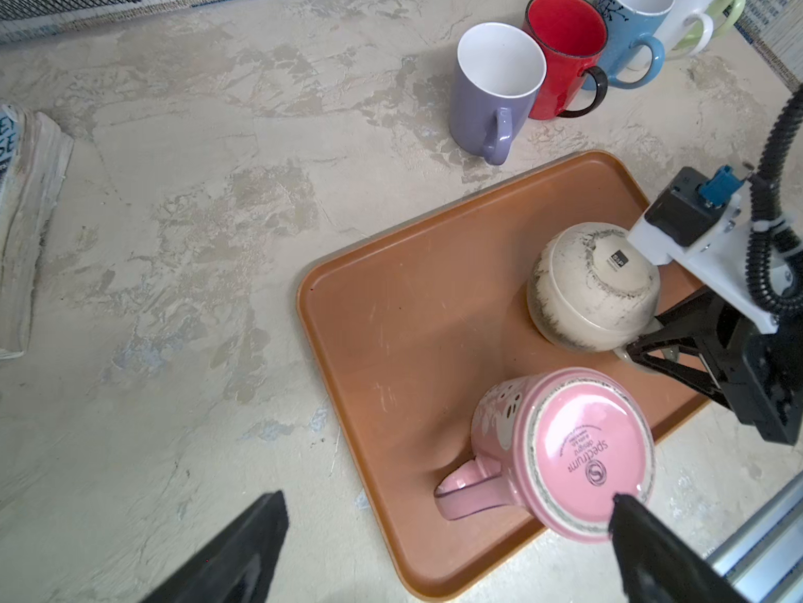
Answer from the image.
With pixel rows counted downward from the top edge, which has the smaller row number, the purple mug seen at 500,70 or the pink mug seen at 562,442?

the purple mug

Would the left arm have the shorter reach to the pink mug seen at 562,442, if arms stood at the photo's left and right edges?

no

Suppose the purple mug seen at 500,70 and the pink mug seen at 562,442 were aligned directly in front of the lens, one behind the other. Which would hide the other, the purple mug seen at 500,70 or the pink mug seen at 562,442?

the pink mug

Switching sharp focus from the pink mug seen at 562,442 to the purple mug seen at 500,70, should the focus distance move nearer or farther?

farther

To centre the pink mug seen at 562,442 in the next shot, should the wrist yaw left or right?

right

